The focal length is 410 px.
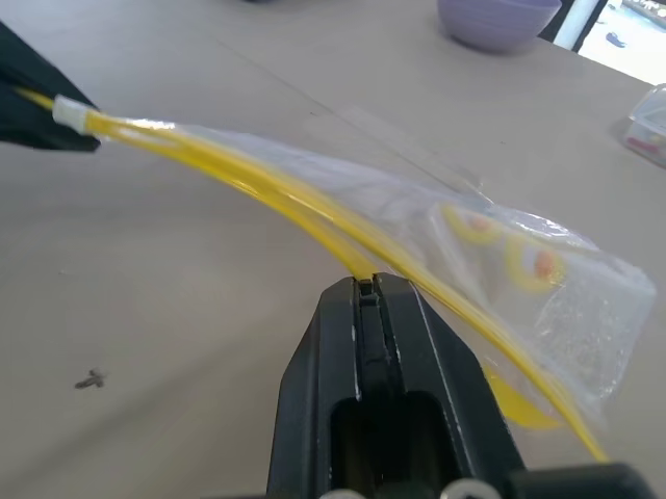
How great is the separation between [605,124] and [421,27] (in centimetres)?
20.1

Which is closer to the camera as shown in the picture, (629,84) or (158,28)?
(158,28)

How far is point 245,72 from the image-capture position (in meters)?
0.280

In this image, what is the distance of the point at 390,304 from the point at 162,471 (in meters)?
0.089

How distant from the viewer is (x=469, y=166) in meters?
0.265

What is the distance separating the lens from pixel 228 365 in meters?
0.139

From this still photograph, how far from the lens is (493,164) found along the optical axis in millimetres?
274

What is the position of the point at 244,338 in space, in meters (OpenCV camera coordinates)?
(-0.031, 0.032, 0.147)

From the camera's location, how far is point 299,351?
7.2cm

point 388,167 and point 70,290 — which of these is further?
point 388,167

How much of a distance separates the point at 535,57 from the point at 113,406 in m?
0.494

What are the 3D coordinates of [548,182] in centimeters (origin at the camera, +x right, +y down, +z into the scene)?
(14.6, -4.5, 27.6)

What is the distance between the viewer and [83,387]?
0.412 feet

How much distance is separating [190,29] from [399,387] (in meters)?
0.326

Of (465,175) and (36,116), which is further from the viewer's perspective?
(465,175)

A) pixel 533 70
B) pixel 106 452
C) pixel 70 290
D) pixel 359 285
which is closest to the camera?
pixel 359 285

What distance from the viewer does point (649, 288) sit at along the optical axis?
0.542 feet

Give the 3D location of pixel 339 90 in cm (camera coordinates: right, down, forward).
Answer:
(0.6, -11.2, 29.3)

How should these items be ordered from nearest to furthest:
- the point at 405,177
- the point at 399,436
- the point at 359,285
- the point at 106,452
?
the point at 399,436 → the point at 359,285 → the point at 106,452 → the point at 405,177

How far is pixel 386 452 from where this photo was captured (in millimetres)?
63

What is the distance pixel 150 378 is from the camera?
0.432ft

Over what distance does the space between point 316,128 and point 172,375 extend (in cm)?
17.4

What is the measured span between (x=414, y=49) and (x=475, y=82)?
2.59 inches
